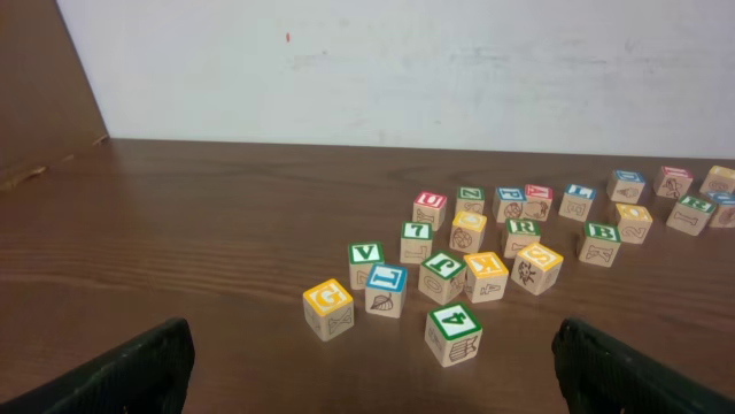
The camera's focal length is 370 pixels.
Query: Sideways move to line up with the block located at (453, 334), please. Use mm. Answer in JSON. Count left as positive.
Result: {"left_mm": -59}
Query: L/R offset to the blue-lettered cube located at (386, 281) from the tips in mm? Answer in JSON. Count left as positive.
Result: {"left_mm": -14}
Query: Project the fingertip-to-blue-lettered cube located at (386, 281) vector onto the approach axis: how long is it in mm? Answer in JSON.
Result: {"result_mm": 176}
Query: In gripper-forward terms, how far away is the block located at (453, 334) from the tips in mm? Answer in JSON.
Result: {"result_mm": 125}
